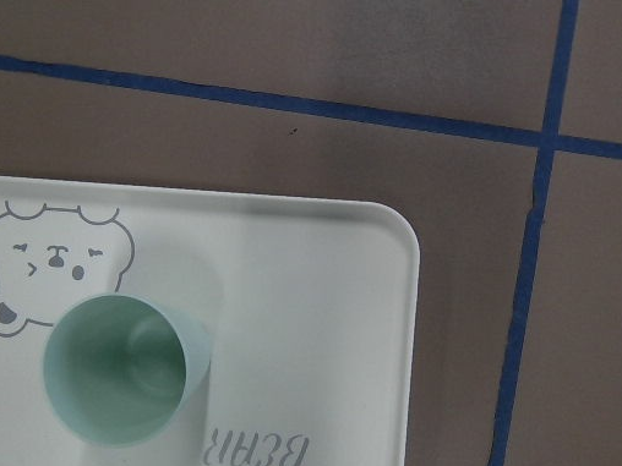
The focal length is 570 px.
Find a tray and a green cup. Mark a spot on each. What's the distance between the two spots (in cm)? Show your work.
Tray: pixel (320, 299), depth: about 35.6 cm
Green cup: pixel (123, 367), depth: about 35.6 cm
Offset across the image: about 13.1 cm
Depth offset = 35.6 - 35.6 = 0.0 cm
Straight-line distance = sqrt(offset across the image^2 + depth offset^2) = sqrt(13.1^2 + 0.0^2) = 13.1 cm
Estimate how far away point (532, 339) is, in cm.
34.7
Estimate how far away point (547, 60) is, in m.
0.355
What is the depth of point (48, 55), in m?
0.380
